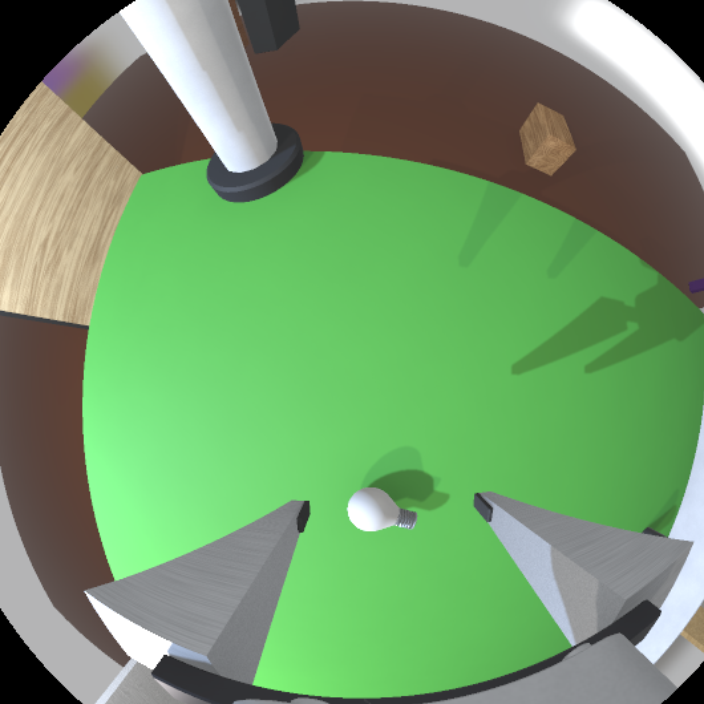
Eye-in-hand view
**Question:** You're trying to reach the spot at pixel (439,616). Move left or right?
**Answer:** My answer: right.

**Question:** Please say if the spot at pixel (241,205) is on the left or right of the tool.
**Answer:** Left, that's it.

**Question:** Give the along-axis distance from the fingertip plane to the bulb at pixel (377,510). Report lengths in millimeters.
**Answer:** 66 mm forward.

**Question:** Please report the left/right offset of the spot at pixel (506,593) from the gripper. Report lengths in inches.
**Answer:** About 5.2 in to the right, I think.

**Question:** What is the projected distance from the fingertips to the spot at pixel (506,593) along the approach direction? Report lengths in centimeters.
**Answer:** Around 9.6 cm to go.

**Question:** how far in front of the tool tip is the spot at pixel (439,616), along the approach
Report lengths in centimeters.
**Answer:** Close to 9.6 cm.

